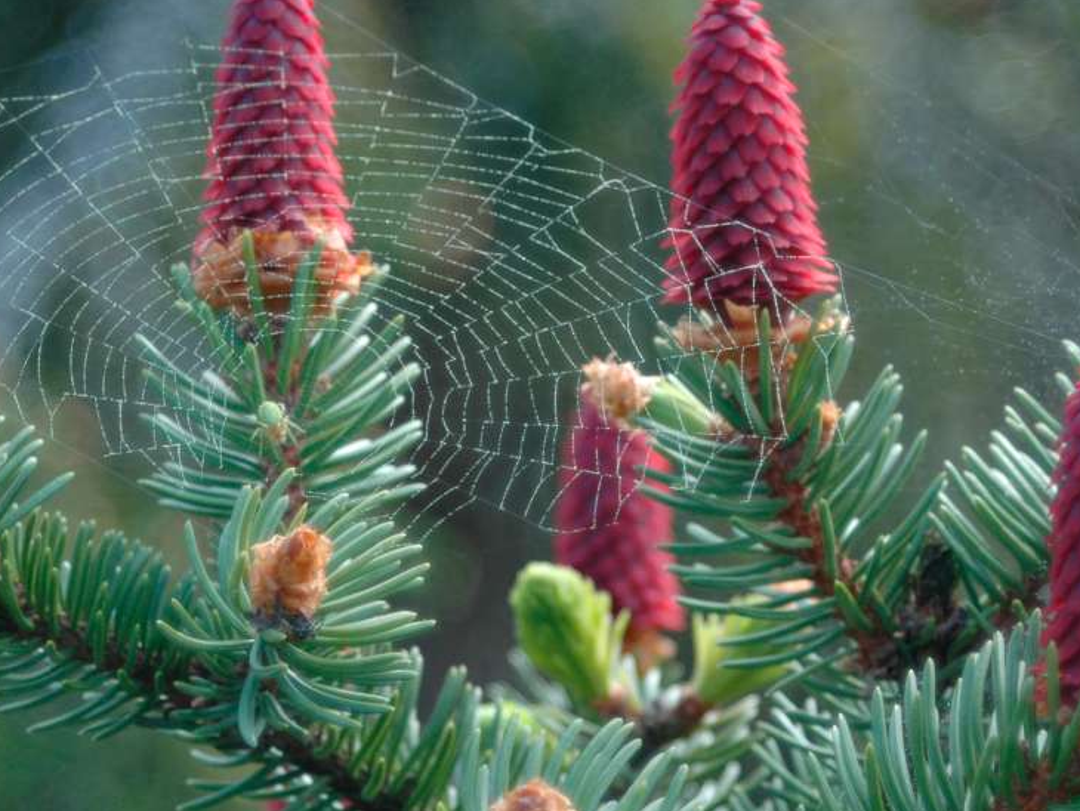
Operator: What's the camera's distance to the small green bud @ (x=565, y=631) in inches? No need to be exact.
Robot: 12 in.
